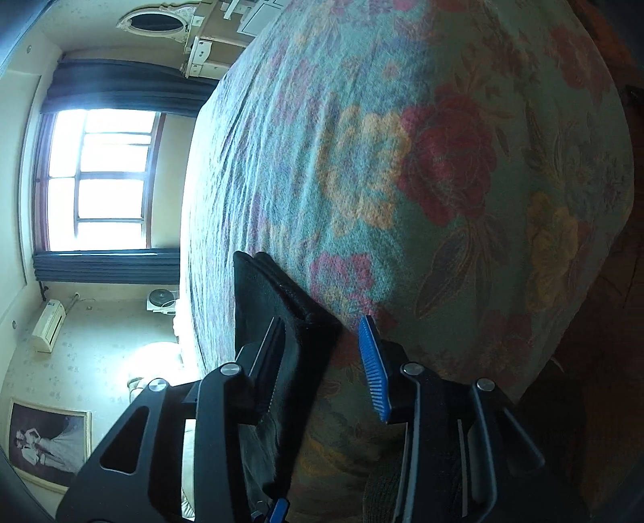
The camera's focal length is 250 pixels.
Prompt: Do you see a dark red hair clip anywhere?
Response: Nope.

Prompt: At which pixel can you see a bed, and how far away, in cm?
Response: (402, 160), 14cm

